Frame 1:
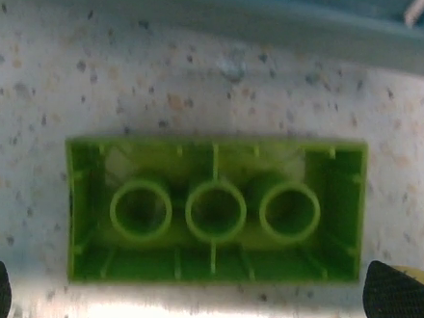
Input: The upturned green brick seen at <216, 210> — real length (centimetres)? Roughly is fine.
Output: Approx. 6 centimetres
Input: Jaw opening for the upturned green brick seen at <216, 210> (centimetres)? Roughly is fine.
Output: Approx. 3 centimetres
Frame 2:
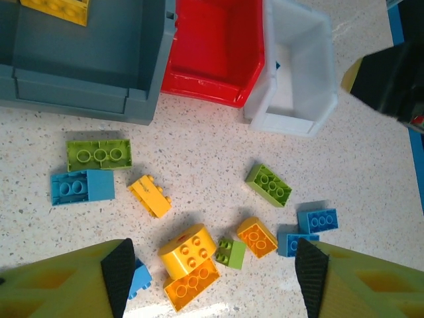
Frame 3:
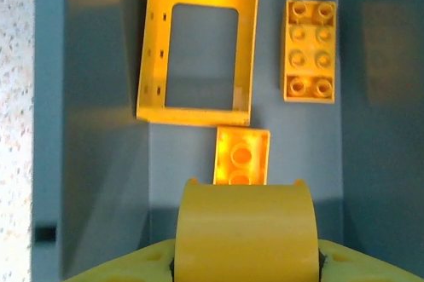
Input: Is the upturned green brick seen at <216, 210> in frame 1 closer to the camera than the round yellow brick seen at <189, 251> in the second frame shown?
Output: Yes
